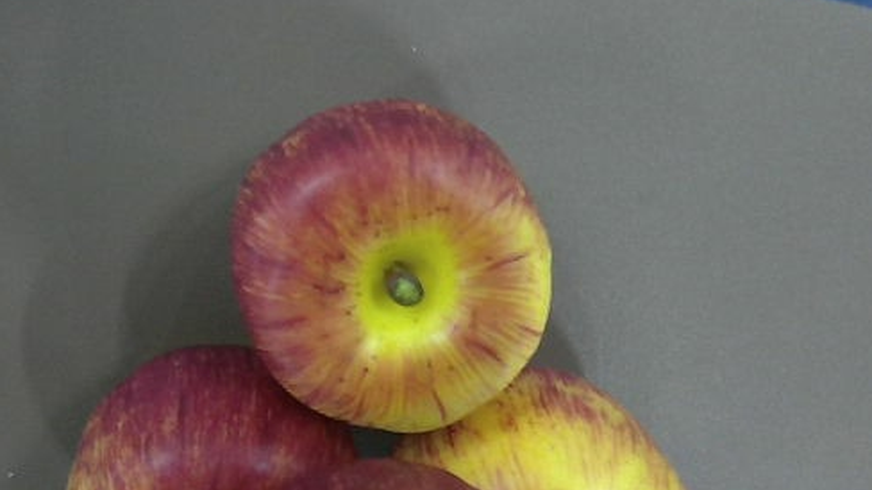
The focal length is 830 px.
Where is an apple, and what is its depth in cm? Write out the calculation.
Location: (390, 238)
Opposite edges: (297, 125), (482, 404)
Size in pixels = √((482 - 297)² + (404 - 125)²) = 335 px
True size ≈ 6.8 cm
Depth = focal length × true size / size in pixels = 830 × 6.8 / 335 = 16.8 cm
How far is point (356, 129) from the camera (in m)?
0.167
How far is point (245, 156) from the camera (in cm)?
21.9
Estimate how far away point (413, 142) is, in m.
0.164
